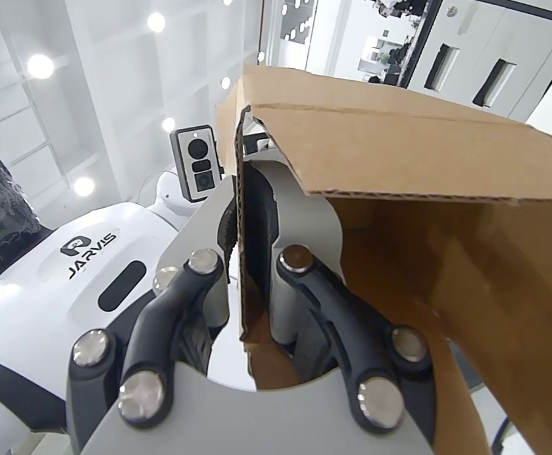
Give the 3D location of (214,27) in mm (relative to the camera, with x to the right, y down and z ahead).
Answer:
(-1009, -3136, 4578)

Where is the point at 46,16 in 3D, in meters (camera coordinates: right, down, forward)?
(-2.136, -1.921, 2.540)

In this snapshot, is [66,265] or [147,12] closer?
[66,265]

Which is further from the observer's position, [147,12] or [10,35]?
[147,12]

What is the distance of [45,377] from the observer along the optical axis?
31.5 cm

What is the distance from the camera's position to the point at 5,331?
12.60 inches

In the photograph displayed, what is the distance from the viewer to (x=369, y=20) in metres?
6.029

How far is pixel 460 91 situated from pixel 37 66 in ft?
11.340

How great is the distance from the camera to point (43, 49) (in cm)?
264.8

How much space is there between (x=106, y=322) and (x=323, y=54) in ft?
25.077

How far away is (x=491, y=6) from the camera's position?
0.617 m

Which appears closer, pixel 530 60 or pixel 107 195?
pixel 530 60

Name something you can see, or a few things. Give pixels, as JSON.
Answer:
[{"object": "cardboard wall", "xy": [452, 215]}]

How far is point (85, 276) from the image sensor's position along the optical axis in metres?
0.344

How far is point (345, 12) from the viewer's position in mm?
6090

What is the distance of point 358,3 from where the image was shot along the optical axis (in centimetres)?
591.5

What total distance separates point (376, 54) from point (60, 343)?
7.498 metres

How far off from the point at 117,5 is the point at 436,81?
11.972ft
